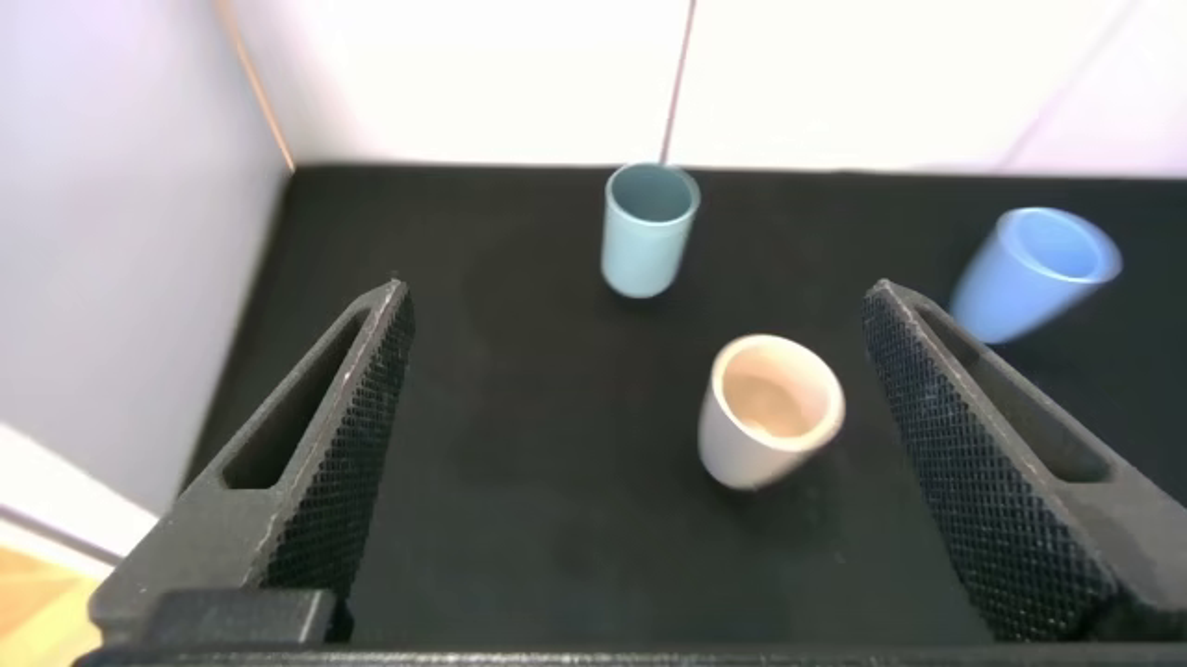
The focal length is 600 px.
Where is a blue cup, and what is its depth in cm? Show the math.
Location: (1048, 258)
Opposite edges: (996, 224), (1057, 315)
Size in the image = √((1057 − 996)² + (315 − 224)²) = 110 px
True size ≈ 8.5 cm
Distance = focal length × true size / size in the image = 600 × 8.5 / 110 = 46.4 cm
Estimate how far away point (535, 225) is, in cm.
59.7
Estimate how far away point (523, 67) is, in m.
0.564
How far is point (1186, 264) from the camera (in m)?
0.589
